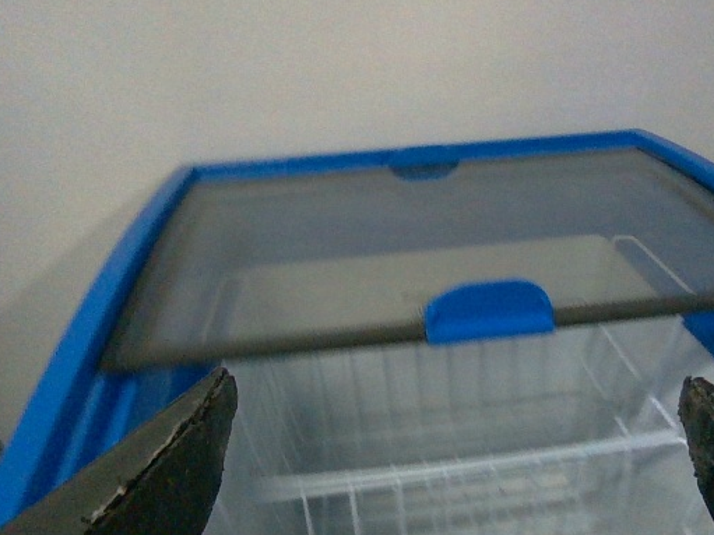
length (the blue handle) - 77 millimetres
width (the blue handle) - 34 millimetres
